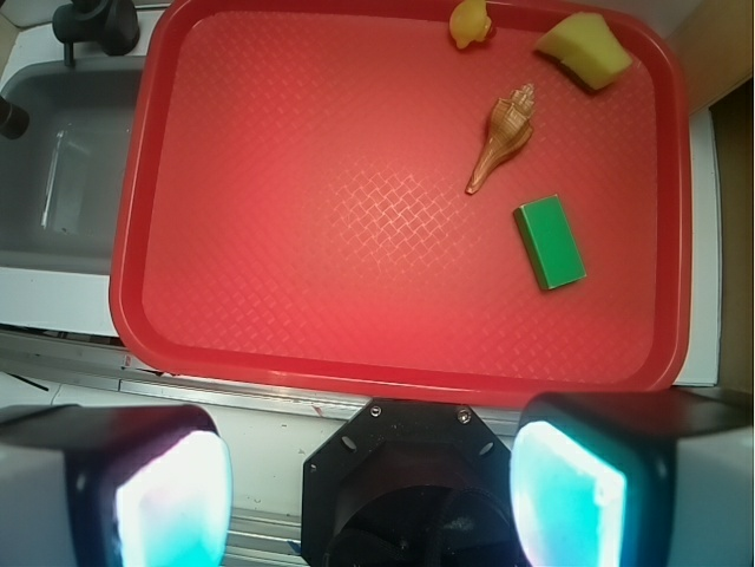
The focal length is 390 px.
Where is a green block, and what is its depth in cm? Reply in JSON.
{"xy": [551, 242], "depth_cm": 26.6}
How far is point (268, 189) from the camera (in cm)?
28.9
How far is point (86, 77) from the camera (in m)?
0.306
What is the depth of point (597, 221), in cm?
27.9
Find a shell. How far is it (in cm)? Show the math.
Pixel: (506, 135)
Edges: (486, 135), (521, 146)
Size in the image = √((521 - 486)² + (146 - 135)²) = 37 px
True size ≈ 2.5 cm
Depth = focal length · true size / size in the image = 390 · 2.5 / 37 = 26.4 cm
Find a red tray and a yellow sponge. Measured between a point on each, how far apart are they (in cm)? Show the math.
Red tray: pixel (296, 356), depth ≈ 27.9 cm
Yellow sponge: pixel (584, 50), depth ≈ 26.4 cm
Gap across the image ≈ 30.3 cm
Depth gap = 27.9 - 26.4 = 1.5 cm
Total distance = √(gap across the image² + depth gap²) = √(30.3² + 1.5²) = 30.3 cm
